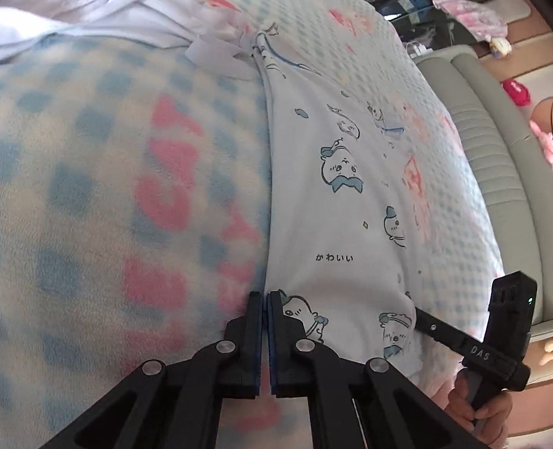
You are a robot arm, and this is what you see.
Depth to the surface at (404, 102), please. About 51.4 cm.
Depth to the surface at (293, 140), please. About 14.6 cm.
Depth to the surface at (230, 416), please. About 7.3 cm.
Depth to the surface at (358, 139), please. About 19.7 cm.
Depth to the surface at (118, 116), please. About 7.5 cm.
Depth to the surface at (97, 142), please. About 6.7 cm.
